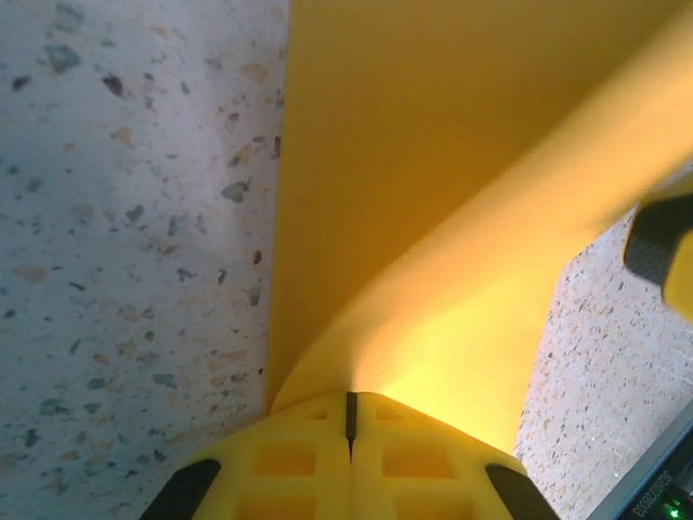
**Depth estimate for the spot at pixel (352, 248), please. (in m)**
Close to 0.079 meters.

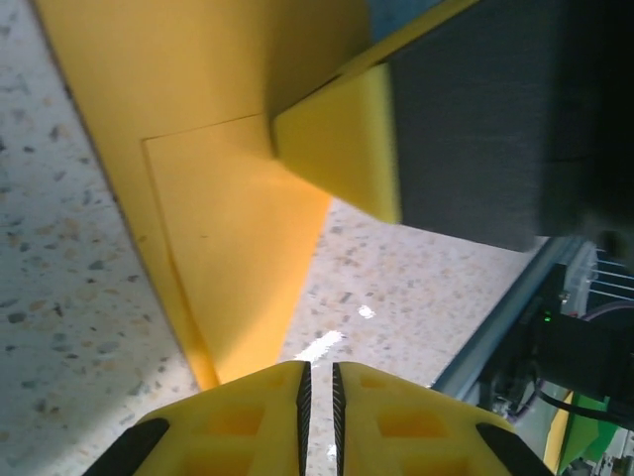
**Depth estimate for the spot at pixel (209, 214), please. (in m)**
Close to 0.100 meters.

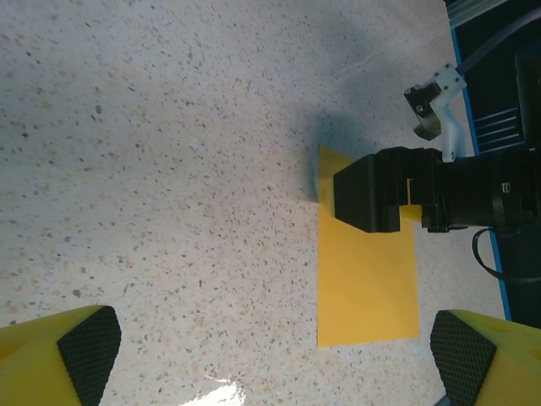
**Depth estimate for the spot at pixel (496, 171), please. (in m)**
Close to 0.230 meters.

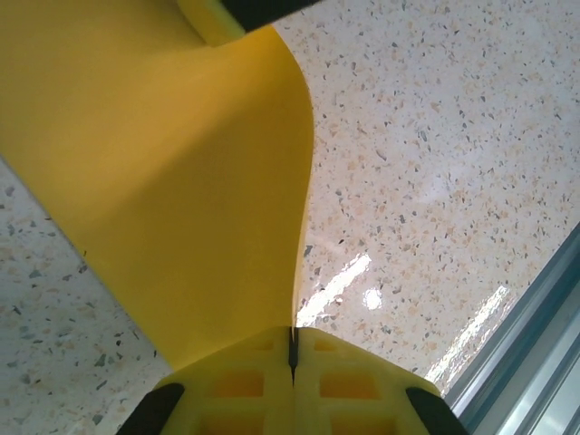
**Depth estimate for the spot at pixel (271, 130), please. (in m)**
Close to 0.134 meters.

